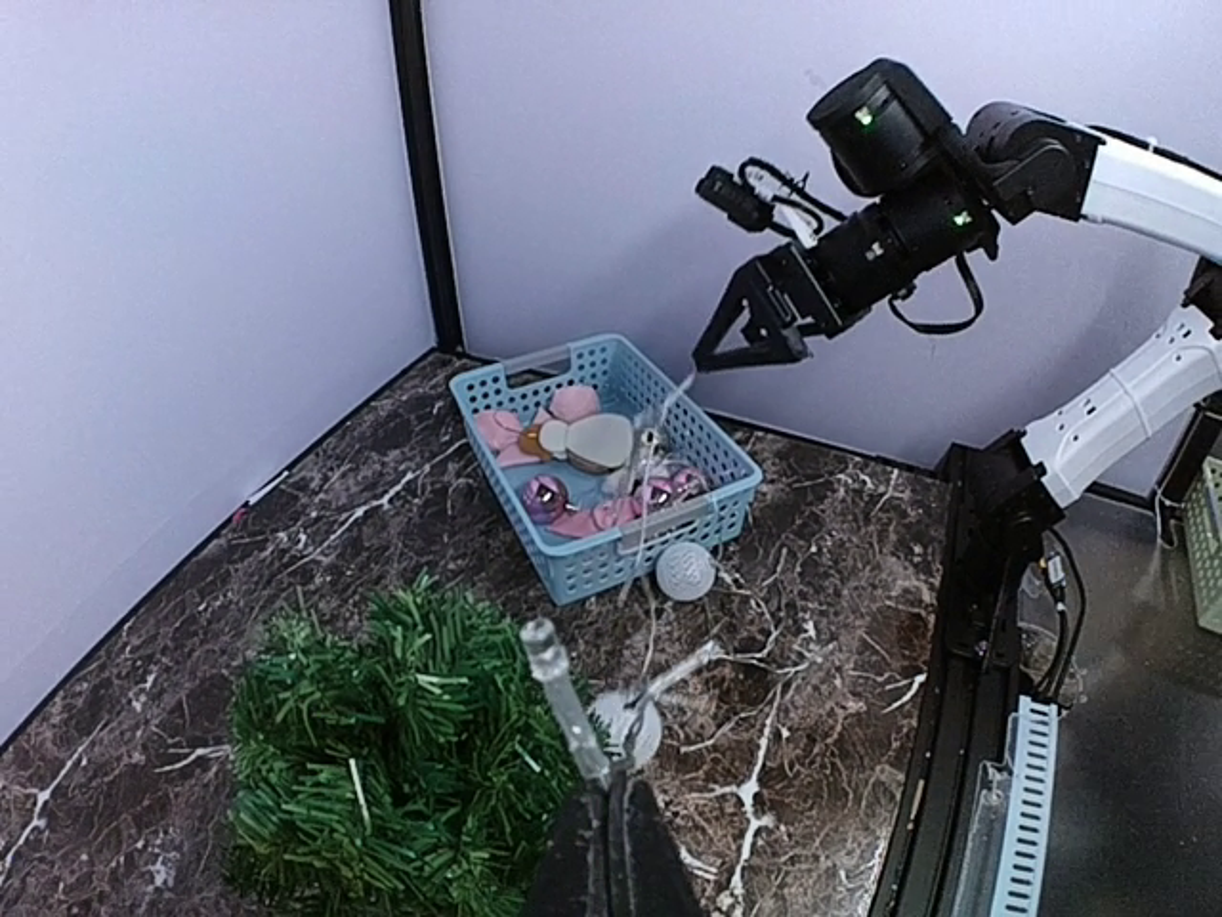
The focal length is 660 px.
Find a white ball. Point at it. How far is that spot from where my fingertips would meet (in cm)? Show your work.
Where the fingertips would meet: pixel (610, 807), depth ≈ 9.2 cm
White ball: pixel (684, 572), depth ≈ 53.0 cm
Ahead = object depth − fingertip depth = 53.0 − 9.2 = 43.8 cm
Right of the fingertips ≈ 7.1 cm
Down from the fingertips ≈ 3.7 cm
Distance = √(ahead² + right² + down²) = √(43.8² + 7.1² + 3.7²) = 44.5 cm
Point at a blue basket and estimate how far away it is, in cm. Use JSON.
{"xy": [579, 568], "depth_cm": 53.0}
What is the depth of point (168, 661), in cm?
50.8
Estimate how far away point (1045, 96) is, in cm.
44.9
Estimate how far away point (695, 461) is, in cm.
66.5
